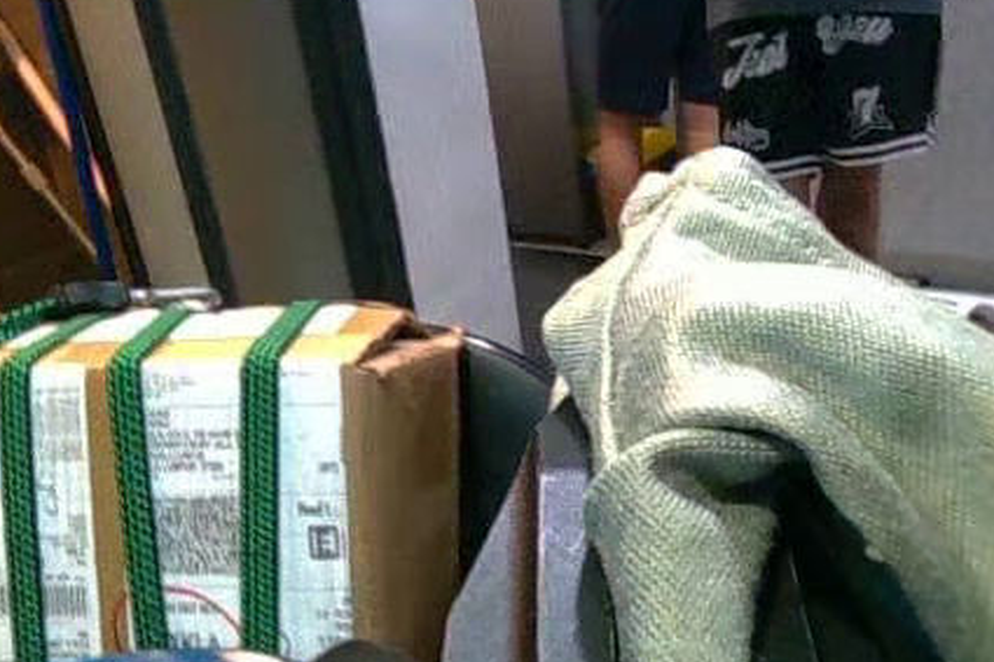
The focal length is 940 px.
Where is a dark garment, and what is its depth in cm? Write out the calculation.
Position in the image: (836, 90)
Edges: (723, 99), (936, 90)
Size in the image = √((936 - 723)² + (99 - 90)²) = 213 px
Actual size ≈ 23.8 cm
Depth = focal length · actual size / size in the image = 940 · 23.8 / 213 = 105.0 cm
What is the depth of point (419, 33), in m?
1.01
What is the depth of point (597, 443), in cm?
8.0
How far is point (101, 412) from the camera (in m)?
0.37
